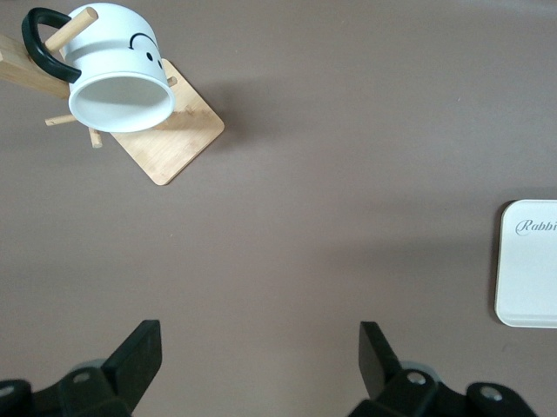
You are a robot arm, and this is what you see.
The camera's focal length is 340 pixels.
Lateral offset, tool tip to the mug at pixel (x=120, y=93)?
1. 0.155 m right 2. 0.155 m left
2
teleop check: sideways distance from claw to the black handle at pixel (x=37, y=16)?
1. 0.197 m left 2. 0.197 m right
1
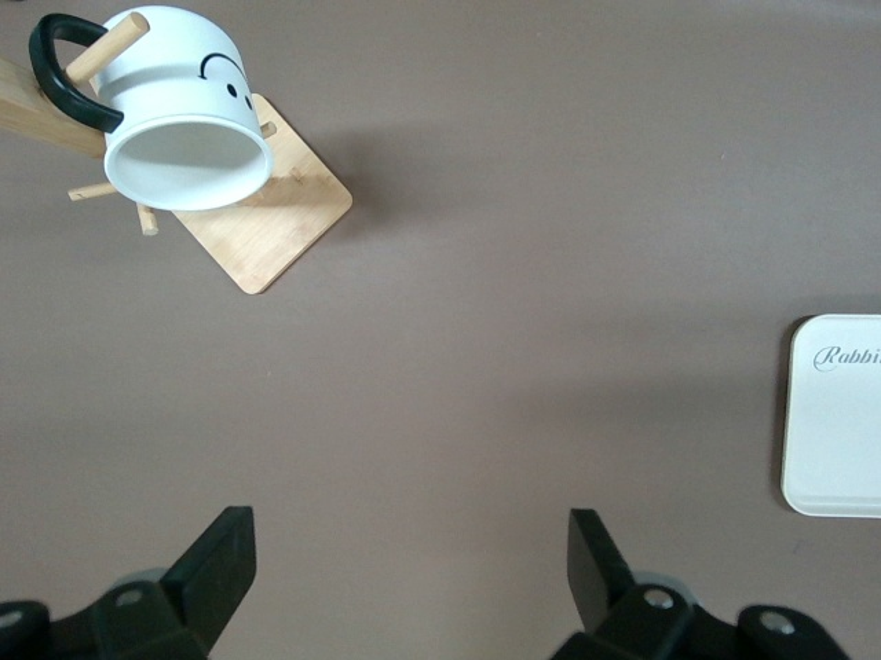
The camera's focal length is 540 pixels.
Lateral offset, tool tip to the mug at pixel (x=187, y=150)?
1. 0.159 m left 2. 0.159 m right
1
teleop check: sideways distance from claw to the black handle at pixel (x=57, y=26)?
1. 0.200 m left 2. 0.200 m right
1
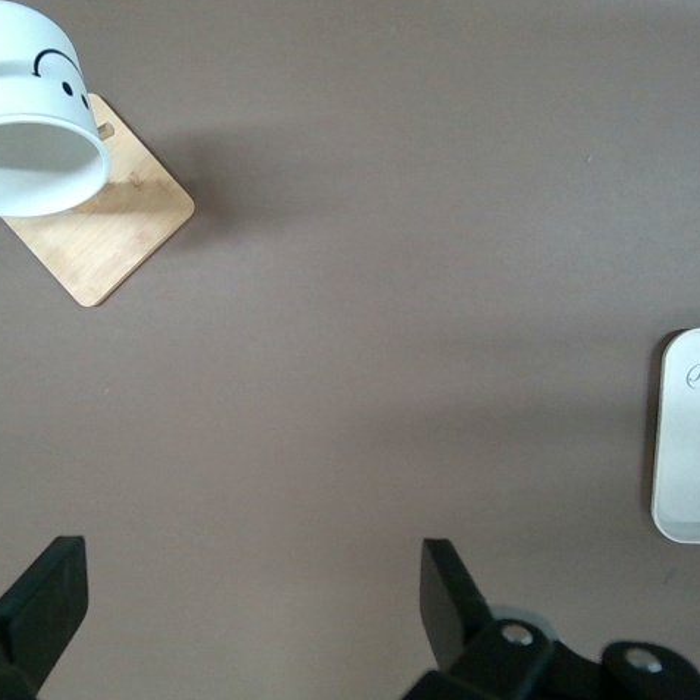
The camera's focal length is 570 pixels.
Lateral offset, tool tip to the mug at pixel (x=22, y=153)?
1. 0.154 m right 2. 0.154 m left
2
